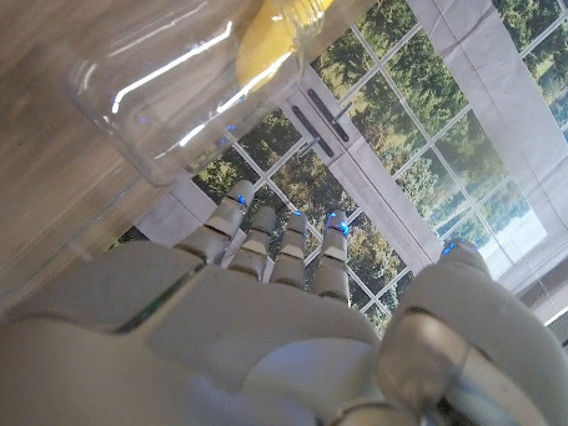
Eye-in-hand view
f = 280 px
Which one is more distant from the lens: the surface at 4,18 or the surface at 316,123?
Answer:
the surface at 316,123
Depth reading at the surface at 307,105, in mm?
Answer:
588 mm
What distance is the surface at 360,130 from the camera at, in mm?
Answer:
595 mm
Calculate the distance from the surface at 316,123 to the surface at 551,196. [mm]
Answer:
615 mm
Say whether the surface at 433,129 is located less than 400 mm from the camera that shot this.
Answer:
no
